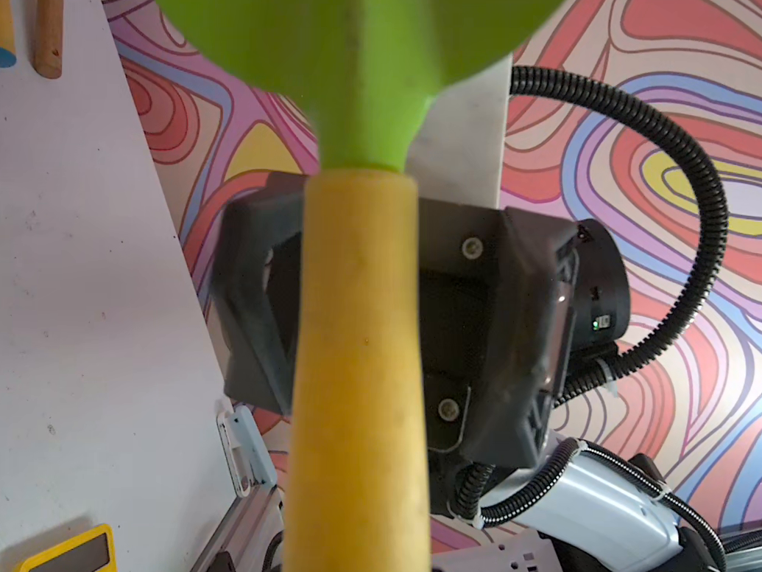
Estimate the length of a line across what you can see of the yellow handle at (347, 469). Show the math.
Real size ≈ 2.0 cm
Endpoints: (291, 469), (425, 469)
Size in the image = 425 − 291 = 134 px
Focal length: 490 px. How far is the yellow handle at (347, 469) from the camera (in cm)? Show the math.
Depth = focal length × real size / size in the image = 490 × 2.0 / 134 = 7.3 cm
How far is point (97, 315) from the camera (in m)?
0.442
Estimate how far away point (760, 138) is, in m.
0.602
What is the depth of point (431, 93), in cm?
7.5
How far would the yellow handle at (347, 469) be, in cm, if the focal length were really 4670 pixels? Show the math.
Depth = focal length × real size / size in the image = 4670 × 2.0 / 134 = 69.7 cm
